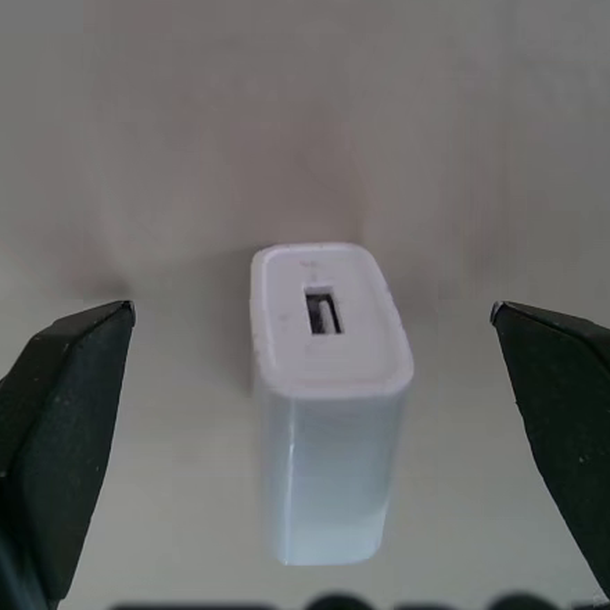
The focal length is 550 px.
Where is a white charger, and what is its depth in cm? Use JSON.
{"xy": [333, 354], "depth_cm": 8.5}
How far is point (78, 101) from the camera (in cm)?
8.6
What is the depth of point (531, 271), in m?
0.108
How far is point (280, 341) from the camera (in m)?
0.086
